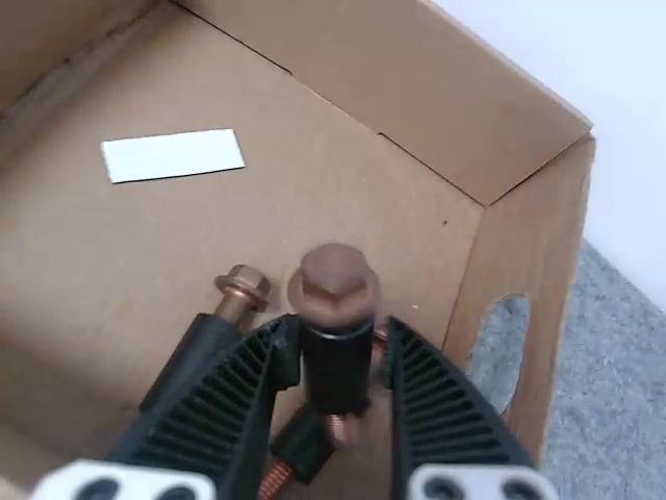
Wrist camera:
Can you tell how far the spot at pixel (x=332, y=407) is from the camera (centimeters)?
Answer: 13.7
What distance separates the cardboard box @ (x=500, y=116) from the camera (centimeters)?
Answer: 19.6
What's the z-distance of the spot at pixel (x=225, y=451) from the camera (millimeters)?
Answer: 84
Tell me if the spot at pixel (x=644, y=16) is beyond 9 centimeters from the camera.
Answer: yes
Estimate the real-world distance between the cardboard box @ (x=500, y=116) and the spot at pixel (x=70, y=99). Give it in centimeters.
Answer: 16.9
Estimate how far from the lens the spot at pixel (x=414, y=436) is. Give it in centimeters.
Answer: 8.7
